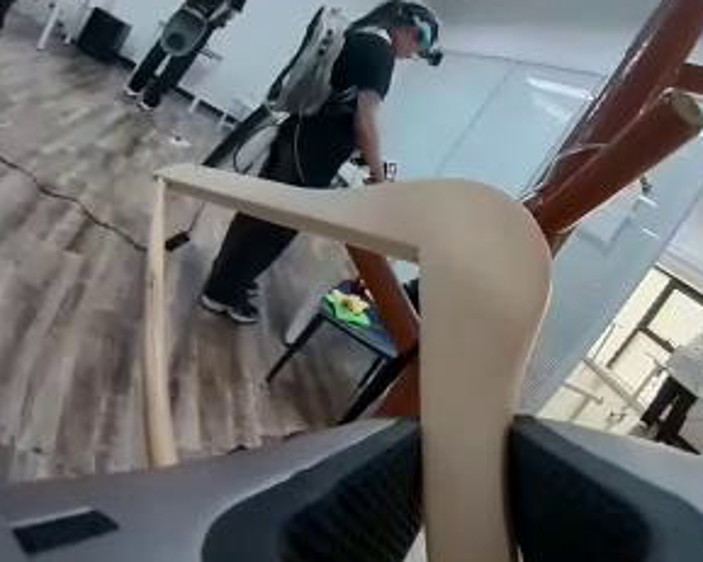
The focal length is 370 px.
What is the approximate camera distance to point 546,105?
2.45 metres

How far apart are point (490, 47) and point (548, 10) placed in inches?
30.77

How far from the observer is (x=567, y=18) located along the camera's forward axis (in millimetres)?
2471

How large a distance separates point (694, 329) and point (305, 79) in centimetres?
470.9

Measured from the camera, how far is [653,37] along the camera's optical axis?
0.13 m

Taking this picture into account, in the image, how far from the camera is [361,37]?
1.16 meters

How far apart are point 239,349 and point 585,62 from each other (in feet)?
10.18

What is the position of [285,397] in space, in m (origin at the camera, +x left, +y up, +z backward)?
(0.268, -0.458, -1.492)

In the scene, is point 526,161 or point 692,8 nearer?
point 692,8

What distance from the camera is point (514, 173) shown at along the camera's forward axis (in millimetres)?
2562

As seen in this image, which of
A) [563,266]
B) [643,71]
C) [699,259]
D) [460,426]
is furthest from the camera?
[699,259]

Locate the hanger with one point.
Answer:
(480, 422)

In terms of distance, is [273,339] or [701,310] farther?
[701,310]

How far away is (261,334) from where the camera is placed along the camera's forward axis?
1786mm

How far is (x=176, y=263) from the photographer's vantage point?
6.250 feet

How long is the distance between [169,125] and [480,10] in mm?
3858

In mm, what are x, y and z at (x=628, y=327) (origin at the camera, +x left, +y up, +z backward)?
(-3468, -695, -3814)

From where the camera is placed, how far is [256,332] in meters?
1.79
